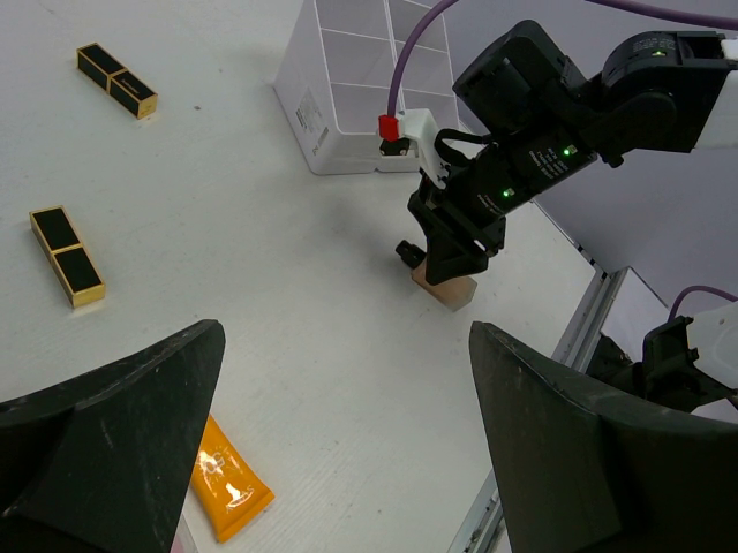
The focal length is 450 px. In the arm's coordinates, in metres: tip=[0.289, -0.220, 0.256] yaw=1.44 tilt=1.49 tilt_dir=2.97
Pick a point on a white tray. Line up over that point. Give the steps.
White tray: at (302, 111)
Spot straight below the gripper: (205, 462)
Error right in the picture: about 0.027 m
Error up in the picture: about 0.369 m
Picture right, in the arm's axes = (cos(yaw), sin(yaw)) = (cos(1.44), sin(1.44)) = (0.130, 0.991)
Picture up, in the arm's axes = (-sin(yaw), cos(yaw)) = (-0.991, 0.130)
Move = error right * picture right + error up * picture up = 0.027 * (0.130, 0.991) + 0.369 * (-0.991, 0.130) = (-0.362, 0.075) m
Target = tip + move = (0.289, -0.220) + (-0.362, 0.075) = (-0.073, -0.145) m
Length of the move = sqrt((-0.362)^2 + 0.075^2) = 0.370 m
Lined up already (within 0.02 m)? 0.370 >= 0.02, so no
